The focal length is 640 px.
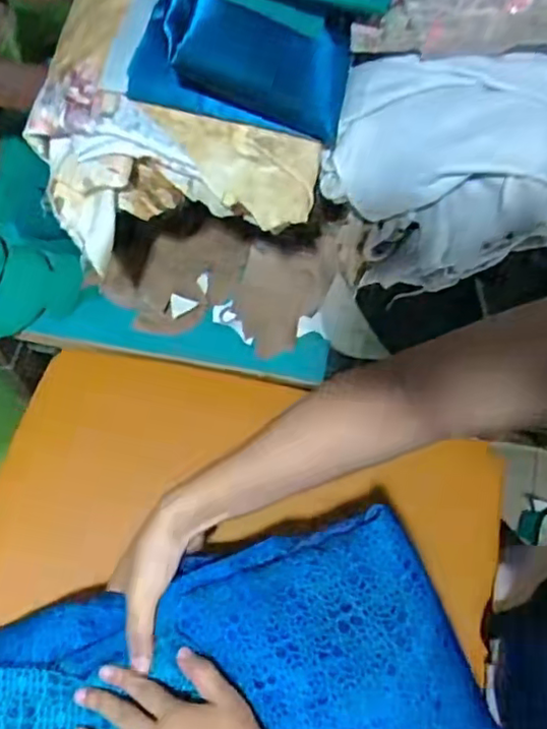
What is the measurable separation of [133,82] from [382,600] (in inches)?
16.95

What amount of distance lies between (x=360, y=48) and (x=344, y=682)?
45.3 cm

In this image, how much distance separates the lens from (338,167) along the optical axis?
1.803 feet

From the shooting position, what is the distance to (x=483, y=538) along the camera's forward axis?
0.586m

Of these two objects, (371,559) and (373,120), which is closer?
(371,559)

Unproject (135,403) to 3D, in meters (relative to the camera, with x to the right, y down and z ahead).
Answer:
(-0.161, 0.046, 0.733)

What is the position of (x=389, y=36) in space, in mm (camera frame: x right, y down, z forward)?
(82, -235, 495)

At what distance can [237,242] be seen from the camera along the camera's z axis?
0.814m

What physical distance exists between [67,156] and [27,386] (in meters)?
0.561

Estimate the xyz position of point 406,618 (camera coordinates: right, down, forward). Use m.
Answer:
(0.086, 0.167, 0.415)

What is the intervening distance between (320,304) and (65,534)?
0.415 metres

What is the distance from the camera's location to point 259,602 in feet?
1.436

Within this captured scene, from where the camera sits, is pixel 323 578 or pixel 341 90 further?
pixel 341 90

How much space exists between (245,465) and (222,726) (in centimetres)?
17.2

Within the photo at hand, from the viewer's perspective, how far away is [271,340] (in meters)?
0.811

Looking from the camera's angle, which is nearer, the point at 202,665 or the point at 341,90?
the point at 202,665

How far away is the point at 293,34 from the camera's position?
1.584ft

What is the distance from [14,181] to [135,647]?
2.157 ft

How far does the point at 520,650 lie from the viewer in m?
0.490

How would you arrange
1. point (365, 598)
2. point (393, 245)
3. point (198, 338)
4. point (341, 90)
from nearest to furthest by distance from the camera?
point (365, 598), point (341, 90), point (393, 245), point (198, 338)

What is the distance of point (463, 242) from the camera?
0.552m

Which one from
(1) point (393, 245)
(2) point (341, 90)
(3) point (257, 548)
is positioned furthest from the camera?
(1) point (393, 245)

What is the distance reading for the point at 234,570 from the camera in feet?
1.493
